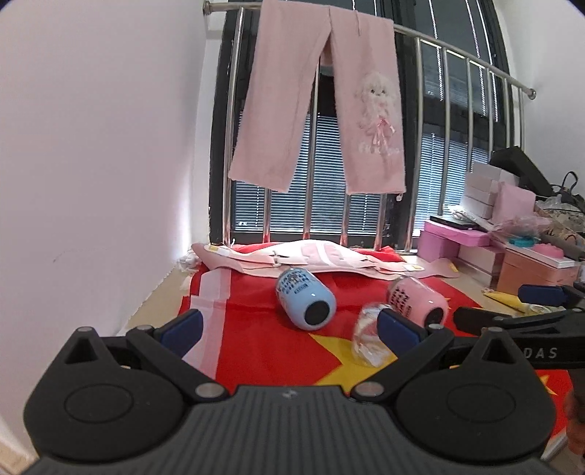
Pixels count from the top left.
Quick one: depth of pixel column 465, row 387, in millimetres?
52 millimeters
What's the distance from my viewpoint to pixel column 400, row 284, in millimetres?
468 millimeters
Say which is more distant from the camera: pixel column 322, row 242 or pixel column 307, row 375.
Pixel column 322, row 242
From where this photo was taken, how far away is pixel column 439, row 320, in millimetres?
400 millimeters
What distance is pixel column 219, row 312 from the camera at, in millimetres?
470 millimeters
